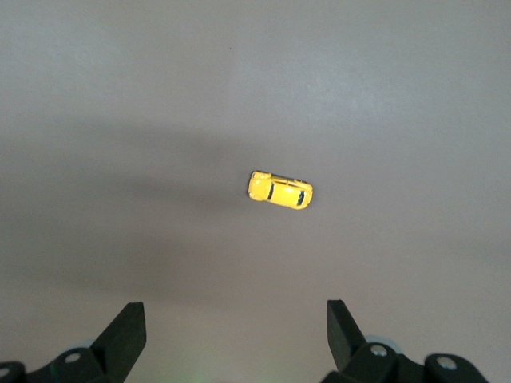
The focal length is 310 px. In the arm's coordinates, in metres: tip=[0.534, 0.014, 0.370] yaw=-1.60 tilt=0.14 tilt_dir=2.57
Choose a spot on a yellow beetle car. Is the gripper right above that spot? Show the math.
Yellow beetle car: pixel (275, 189)
Spot straight below the gripper: (264, 180)
Error right in the image ≈ 0.019 m
Error up in the image ≈ -0.013 m
Image right, in the arm's axes = (cos(yaw), sin(yaw)) = (cos(-1.60), sin(-1.60)) = (-0.029, -1.000)
Image up, in the arm's axes = (-sin(yaw), cos(yaw)) = (1.000, -0.029)
Move = error right · image right + error up · image up = 0.019 · (-0.029, -1.000) + (-0.013) · (1.000, -0.029) = (-0.014, -0.019) m
New position = tip + move = (0.534, 0.014) + (-0.014, -0.019) = (0.520, -0.005) m
Distance to move = √((-0.014)² + (-0.019)²) = 0.024 m
Lined up (within 0.02 m)? 0.024 ≥ 0.02, so no
